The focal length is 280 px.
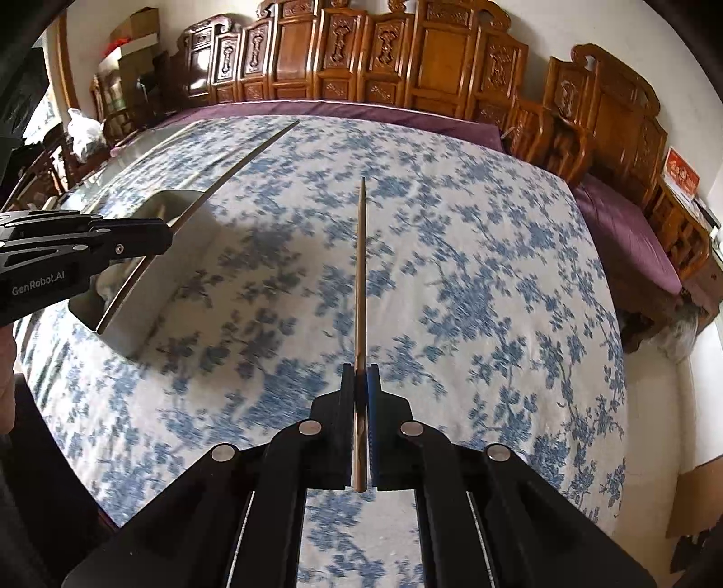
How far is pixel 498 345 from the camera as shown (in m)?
0.237

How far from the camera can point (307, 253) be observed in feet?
0.964

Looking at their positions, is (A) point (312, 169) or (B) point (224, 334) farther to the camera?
(A) point (312, 169)

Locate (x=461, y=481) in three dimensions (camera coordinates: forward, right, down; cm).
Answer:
(5.7, 2.6, 4.4)

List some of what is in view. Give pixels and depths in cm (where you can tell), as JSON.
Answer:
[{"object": "pale floor", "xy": [654, 414]}, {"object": "metal tray", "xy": [181, 199], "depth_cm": 29.7}]

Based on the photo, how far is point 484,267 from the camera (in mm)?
292

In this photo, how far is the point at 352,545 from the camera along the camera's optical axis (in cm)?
14.3

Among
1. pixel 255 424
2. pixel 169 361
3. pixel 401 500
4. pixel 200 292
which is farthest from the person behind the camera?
pixel 200 292

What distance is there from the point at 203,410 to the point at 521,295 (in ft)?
1.096

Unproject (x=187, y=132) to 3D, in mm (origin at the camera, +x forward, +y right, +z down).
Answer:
(572, -496, -498)

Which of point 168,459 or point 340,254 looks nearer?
point 168,459

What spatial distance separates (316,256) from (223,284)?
4.13 inches

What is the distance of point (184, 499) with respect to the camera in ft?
0.156

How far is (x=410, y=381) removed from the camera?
21.8cm

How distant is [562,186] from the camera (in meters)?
0.450

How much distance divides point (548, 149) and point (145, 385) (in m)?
0.866

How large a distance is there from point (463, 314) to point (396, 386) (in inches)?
3.90

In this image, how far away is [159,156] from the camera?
0.499 meters
